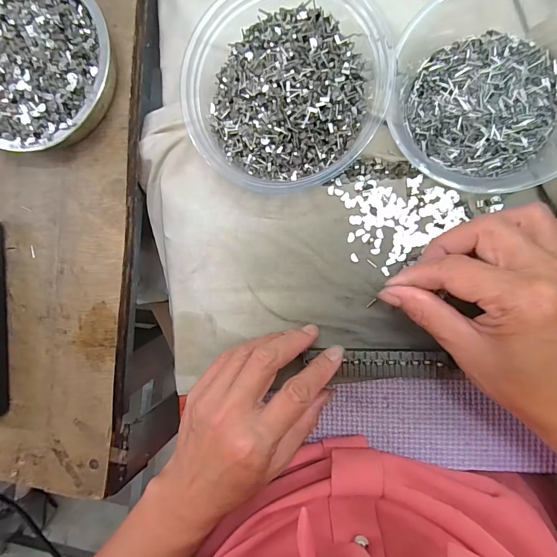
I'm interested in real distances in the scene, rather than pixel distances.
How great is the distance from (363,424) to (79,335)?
0.728 feet

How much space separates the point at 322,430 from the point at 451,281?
0.477 feet

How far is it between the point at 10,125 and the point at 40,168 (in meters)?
0.034

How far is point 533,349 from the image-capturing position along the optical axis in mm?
171

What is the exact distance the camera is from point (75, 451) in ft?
0.873

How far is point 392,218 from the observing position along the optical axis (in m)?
0.260

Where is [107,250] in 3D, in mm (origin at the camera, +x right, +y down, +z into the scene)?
(-128, -21, 264)

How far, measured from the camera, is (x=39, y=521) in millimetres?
1048

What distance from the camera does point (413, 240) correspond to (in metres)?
0.257

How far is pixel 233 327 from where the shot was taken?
0.277 metres

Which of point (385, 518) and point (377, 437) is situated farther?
point (377, 437)

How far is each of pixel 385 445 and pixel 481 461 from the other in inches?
2.51

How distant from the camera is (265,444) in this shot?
200 millimetres

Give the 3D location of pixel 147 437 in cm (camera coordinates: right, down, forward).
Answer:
(-11.7, 14.2, 31.6)

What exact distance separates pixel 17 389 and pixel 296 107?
29.5 centimetres

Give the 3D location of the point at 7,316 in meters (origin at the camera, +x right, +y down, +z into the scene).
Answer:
(-0.213, 0.030, 0.273)

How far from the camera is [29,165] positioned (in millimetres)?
273

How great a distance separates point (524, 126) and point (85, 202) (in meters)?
0.303

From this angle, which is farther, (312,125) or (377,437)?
(377,437)

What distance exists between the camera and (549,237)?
7.55 inches
